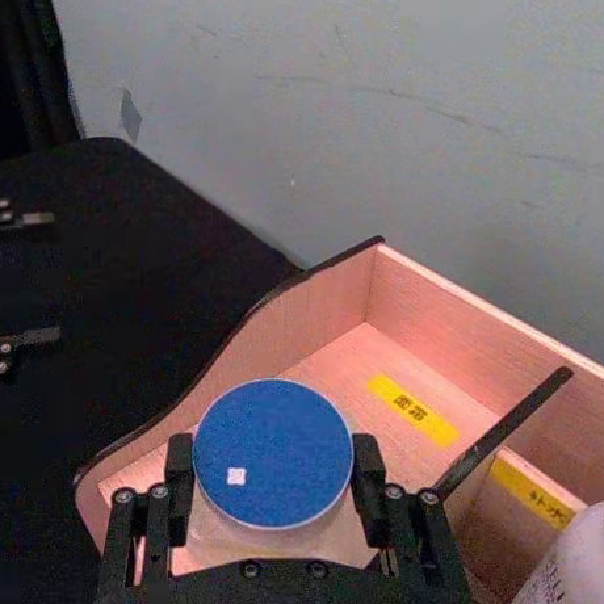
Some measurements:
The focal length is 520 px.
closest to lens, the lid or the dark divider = the lid
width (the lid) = 2 in
